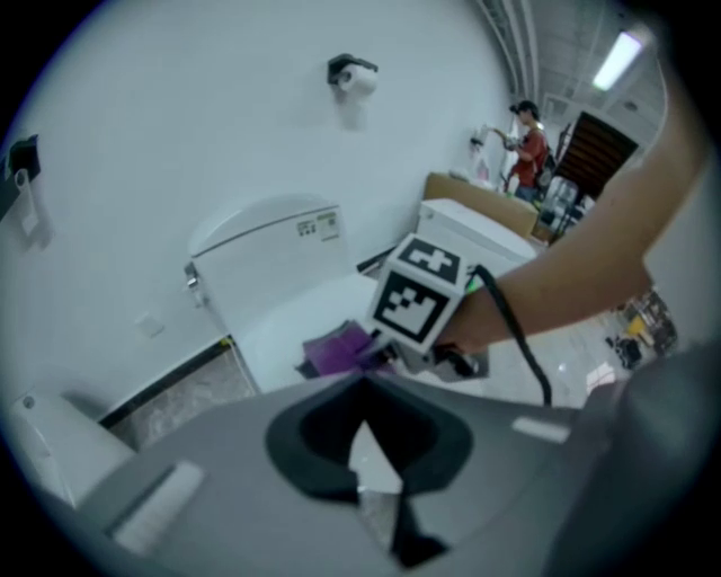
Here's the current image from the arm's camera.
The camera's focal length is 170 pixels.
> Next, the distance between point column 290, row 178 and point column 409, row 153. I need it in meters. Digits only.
0.766
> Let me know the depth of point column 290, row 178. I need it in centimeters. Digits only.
52.6
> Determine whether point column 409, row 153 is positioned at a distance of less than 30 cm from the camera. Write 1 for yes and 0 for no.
0
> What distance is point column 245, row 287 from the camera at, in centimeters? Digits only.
33.0
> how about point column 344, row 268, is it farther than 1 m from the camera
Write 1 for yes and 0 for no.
0
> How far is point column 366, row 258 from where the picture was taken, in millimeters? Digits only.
1143
